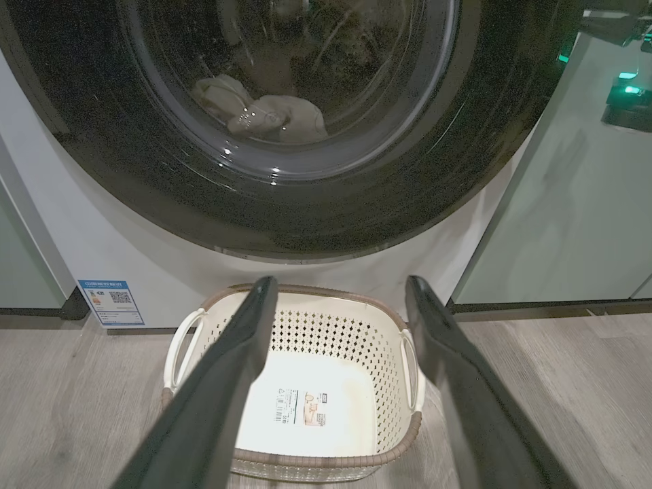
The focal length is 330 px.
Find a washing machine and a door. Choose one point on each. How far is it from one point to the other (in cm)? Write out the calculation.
Washing machine: at (79, 224), depth ≈ 39.4 cm
Door: at (180, 190), depth ≈ 35.9 cm
Offset across the image ≈ 14.7 cm
Depth offset = 39.4 - 35.9 = 3.5 cm
Distance = √(offset across the image² + depth offset²) = √(14.7² + 3.5²) = 15.1 cm
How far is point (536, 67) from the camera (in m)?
0.29
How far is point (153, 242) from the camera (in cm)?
42.5
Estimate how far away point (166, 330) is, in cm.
57.9
